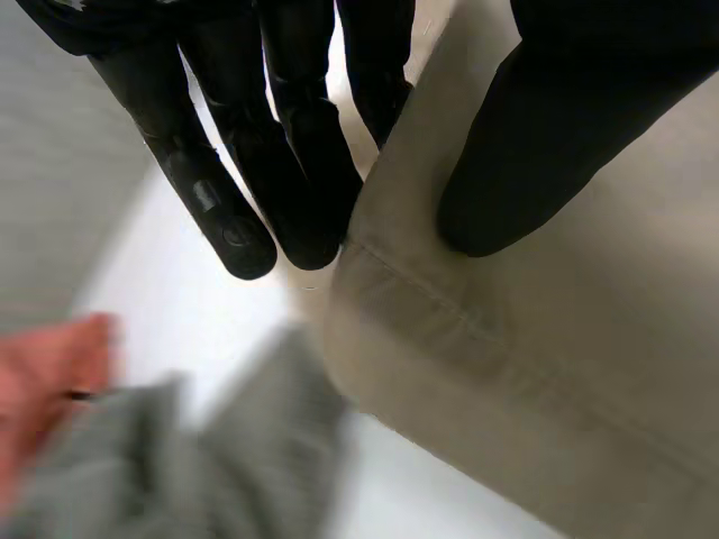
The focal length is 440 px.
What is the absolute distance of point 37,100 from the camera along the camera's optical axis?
572 millimetres

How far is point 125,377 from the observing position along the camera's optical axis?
38.1 centimetres

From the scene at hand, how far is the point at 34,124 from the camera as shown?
1.888 feet

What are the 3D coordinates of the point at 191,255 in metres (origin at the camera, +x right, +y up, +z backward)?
(-0.153, 0.016, -0.398)

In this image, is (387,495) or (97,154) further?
(97,154)

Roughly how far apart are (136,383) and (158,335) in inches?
1.70

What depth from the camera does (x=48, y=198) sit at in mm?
605

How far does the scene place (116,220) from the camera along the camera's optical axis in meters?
0.527

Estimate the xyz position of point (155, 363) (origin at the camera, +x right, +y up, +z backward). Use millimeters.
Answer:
(-171, -75, -365)

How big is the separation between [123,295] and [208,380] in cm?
19.1

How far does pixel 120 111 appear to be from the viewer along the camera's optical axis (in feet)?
2.130

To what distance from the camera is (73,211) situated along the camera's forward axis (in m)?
0.621

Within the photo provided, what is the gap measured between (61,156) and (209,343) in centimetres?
45.9

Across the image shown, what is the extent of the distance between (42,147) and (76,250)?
0.513 feet

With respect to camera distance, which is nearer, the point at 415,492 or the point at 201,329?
the point at 415,492

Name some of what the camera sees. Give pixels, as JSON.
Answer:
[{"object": "grey cloth", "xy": [170, 473]}, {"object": "shorts", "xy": [539, 359]}]

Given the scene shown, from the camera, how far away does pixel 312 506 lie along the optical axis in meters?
0.227

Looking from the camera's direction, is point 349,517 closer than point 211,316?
Yes
